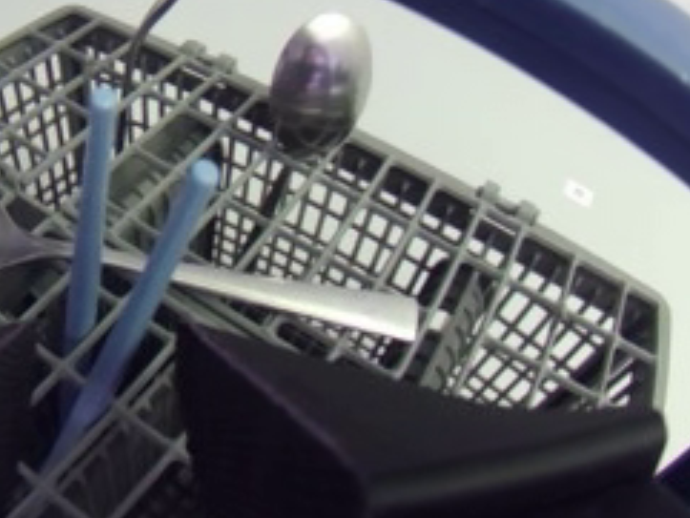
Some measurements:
### Tell me how far into the scene the surface at (450, 113) sits, measured from the camera. Use a full sentence.
The picture puts the surface at (450, 113) at a depth of 39.2 cm.

### Work out how far the surface at (4, 456) is from the camera's viewpoint. Use a full sentence.
The surface at (4, 456) has a depth from the camera of 8.0 cm.

### distance from camera to the surface at (313, 393)? Use a full sentence.
The distance from the camera to the surface at (313, 393) is 7.3 cm.

